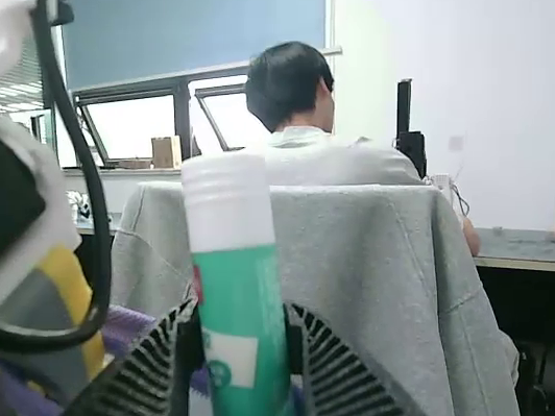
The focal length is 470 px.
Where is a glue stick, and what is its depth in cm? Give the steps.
Position in the image: (241, 329)
Edge pixels: (200, 316), (281, 306)
Apparent span = √((281 - 200)² + (316 - 306)²) = 82 px
Actual span ≈ 2.0 cm
Distance from the camera = focal length · actual span / apparent span = 470 · 2.0 / 82 = 11.5 cm
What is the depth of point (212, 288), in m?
0.11
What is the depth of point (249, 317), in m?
0.11
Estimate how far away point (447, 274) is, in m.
0.55
